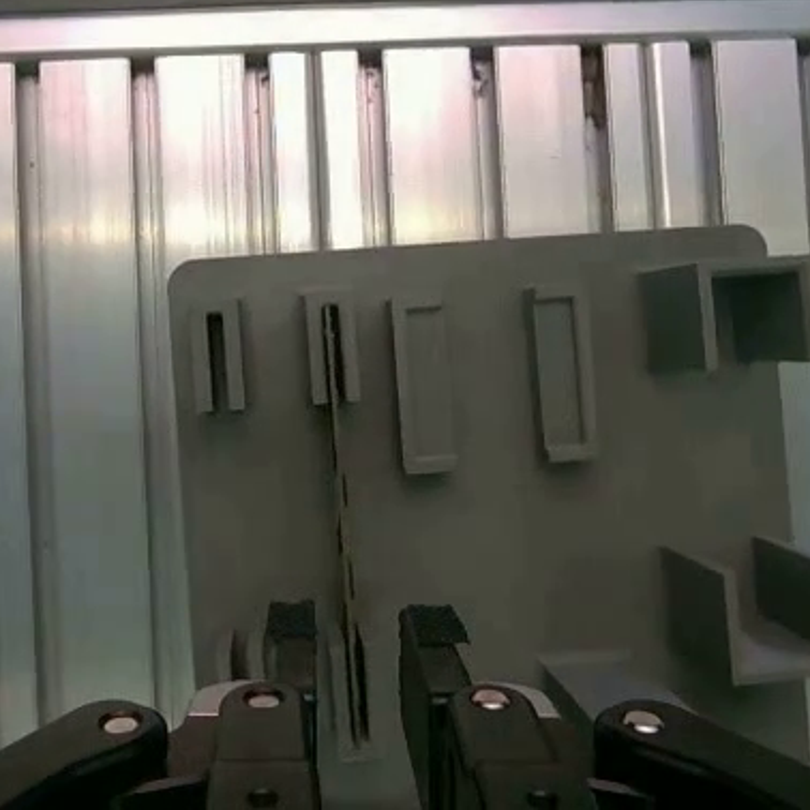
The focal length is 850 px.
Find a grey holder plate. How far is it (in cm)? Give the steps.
Pixel: (564, 446)
Opposite edges: (186, 541), (785, 497)
Size in pixels = √((785 - 186)² + (541 - 497)²) = 601 px
Physical size ≈ 20.4 cm
Depth = focal length · physical size / size in pixels = 850 · 20.4 / 601 = 28.9 cm
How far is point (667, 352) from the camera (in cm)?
27.5
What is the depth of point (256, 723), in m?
0.107
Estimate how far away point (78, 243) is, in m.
0.291
